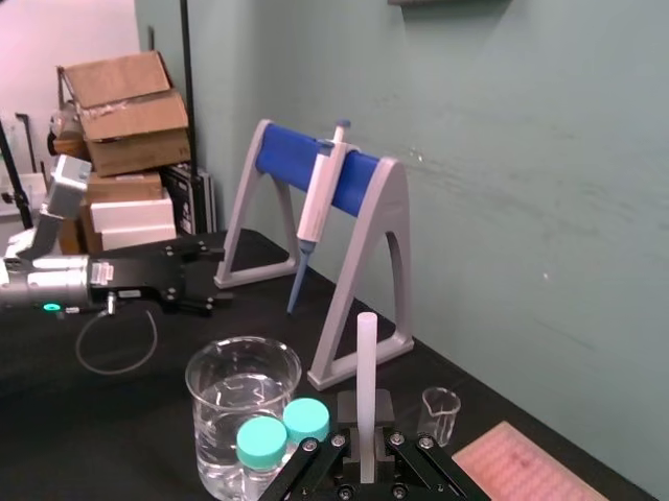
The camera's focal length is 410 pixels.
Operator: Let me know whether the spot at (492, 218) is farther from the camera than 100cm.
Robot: No
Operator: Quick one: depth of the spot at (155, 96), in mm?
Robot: From the lens, the spot at (155, 96) is about 1628mm away.
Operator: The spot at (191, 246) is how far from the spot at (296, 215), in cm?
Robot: The distance of the spot at (296, 215) from the spot at (191, 246) is about 74.3cm.
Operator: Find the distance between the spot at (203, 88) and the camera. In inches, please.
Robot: The spot at (203, 88) has a depth from the camera of 64.3in.
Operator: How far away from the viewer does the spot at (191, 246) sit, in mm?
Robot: The depth of the spot at (191, 246) is 516mm.
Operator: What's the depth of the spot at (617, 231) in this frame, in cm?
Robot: Looking through the camera, the spot at (617, 231) is about 60.0cm away.
